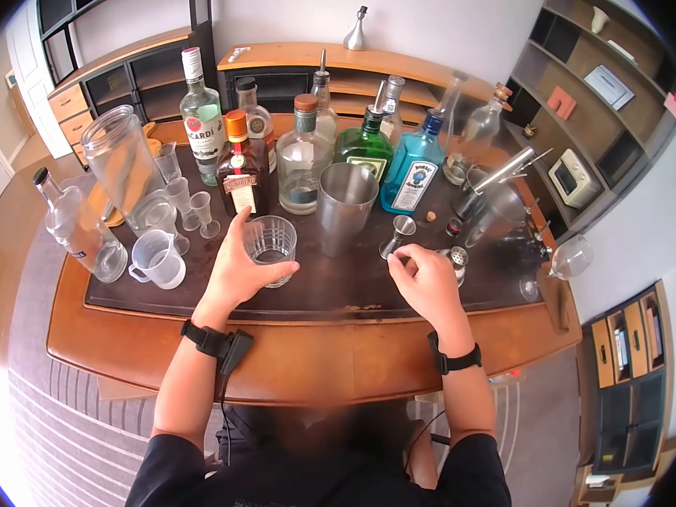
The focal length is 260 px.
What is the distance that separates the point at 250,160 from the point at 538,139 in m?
2.279

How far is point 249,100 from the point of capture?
395 millimetres

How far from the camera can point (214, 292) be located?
30.8cm

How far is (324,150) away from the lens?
0.410m

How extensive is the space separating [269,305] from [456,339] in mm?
315

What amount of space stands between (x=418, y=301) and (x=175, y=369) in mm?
338

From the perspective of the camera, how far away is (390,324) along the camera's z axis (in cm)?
41.2

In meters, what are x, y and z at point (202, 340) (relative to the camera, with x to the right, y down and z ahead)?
(-0.170, 0.109, 0.283)

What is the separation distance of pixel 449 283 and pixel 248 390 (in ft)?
1.066

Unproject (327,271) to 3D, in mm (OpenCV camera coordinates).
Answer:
(-19, 34, 480)

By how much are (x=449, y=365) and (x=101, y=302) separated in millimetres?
617

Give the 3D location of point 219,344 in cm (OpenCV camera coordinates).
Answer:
(-16.0, 12.3, 31.3)

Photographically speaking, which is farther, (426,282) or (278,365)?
(278,365)

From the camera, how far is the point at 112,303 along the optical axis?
0.351 meters

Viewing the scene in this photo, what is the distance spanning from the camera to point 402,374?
37.8 cm

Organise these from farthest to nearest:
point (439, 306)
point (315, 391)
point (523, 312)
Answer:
point (523, 312) → point (315, 391) → point (439, 306)

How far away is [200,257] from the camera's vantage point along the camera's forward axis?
17.12 inches

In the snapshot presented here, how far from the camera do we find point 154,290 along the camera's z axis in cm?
38.8

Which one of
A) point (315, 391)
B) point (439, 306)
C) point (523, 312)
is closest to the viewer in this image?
point (439, 306)

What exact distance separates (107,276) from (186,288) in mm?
197

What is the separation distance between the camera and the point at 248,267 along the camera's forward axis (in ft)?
1.062
